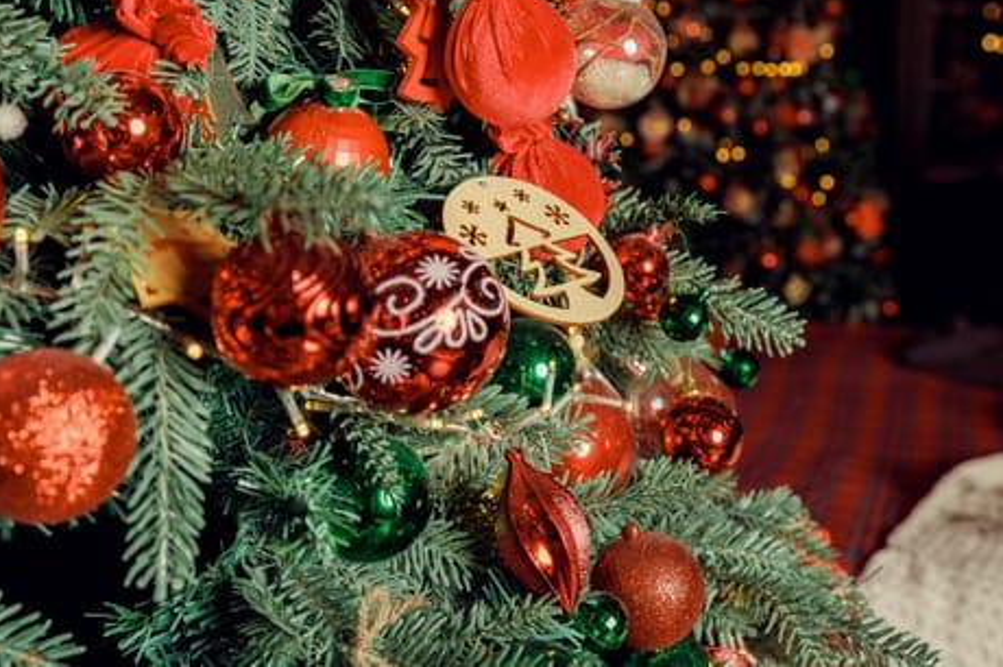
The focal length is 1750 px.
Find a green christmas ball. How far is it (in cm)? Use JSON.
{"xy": [380, 502], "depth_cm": 74.8}
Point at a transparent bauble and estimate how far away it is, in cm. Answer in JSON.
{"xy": [615, 44], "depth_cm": 96.7}
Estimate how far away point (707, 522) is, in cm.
92.8
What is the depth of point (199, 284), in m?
0.716
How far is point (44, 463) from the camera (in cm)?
64.4
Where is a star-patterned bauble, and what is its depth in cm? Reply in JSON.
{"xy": [428, 321], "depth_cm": 74.1}
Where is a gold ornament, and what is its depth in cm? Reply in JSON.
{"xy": [539, 247], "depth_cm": 86.2}
